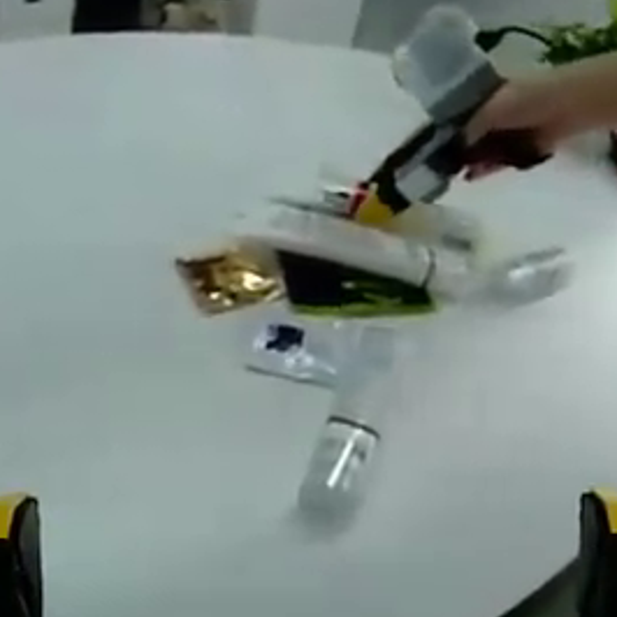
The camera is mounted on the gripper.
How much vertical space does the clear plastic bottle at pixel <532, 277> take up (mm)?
29 millimeters
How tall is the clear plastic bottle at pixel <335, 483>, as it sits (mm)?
29 millimeters
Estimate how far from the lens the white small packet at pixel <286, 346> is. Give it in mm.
312 millimeters
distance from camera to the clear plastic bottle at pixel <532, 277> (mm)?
406 millimeters
